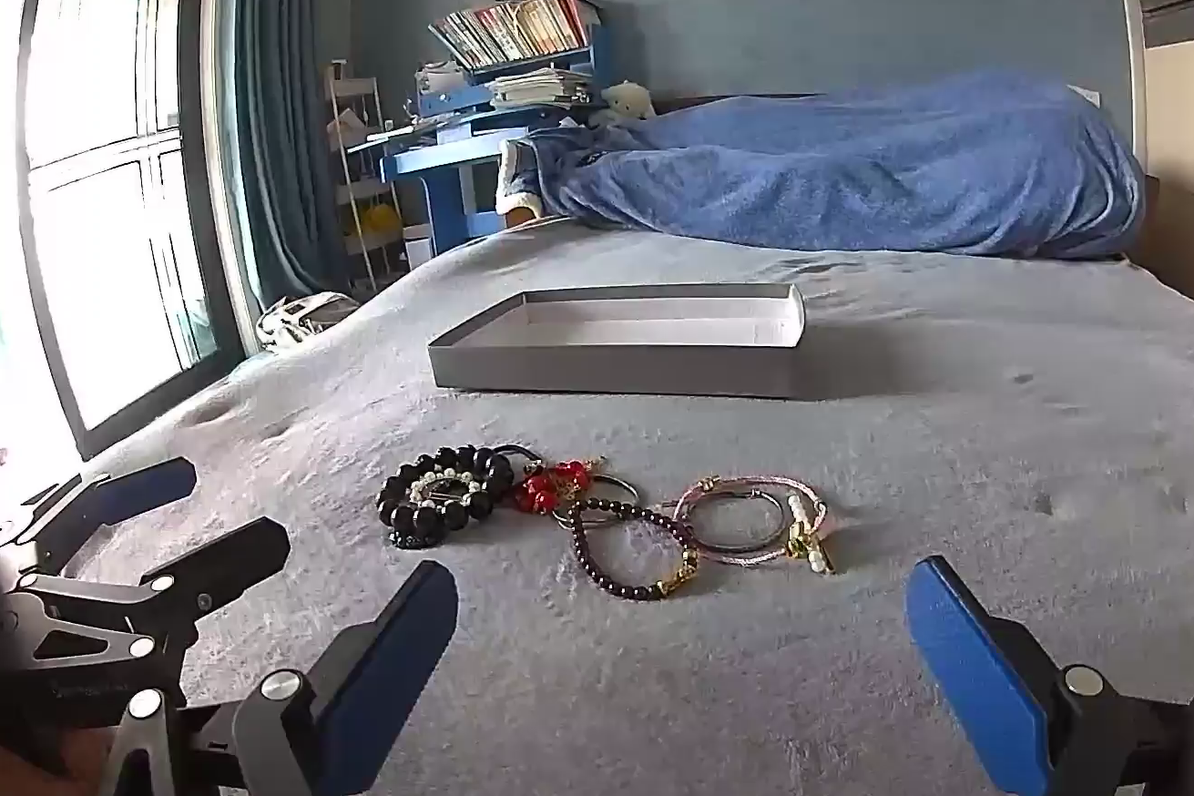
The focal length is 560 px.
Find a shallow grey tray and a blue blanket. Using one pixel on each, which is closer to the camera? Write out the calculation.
Shallow grey tray: pixel (599, 322), depth ~ 57.7 cm
Blue blanket: pixel (974, 162), depth ~ 90.0 cm
Compare the depths: 57.7 < 90.0
Answer: shallow grey tray
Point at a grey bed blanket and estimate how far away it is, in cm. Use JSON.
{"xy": [720, 791], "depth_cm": 13.8}
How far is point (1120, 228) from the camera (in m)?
0.76
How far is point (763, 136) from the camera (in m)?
1.20
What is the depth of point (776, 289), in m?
0.54
